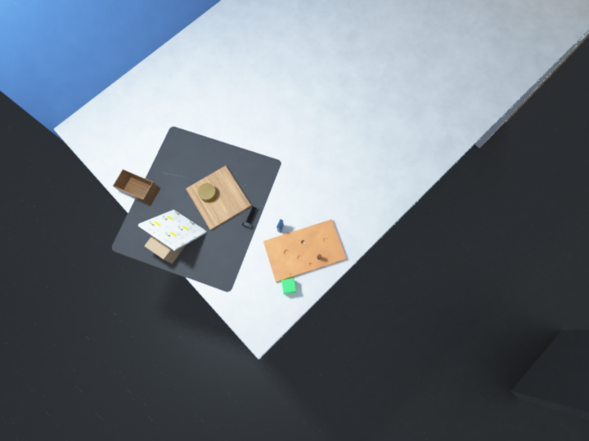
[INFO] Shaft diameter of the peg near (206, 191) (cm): 5
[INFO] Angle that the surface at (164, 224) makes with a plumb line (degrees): 38
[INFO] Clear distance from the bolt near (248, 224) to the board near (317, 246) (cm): 5
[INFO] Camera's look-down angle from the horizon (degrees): 74
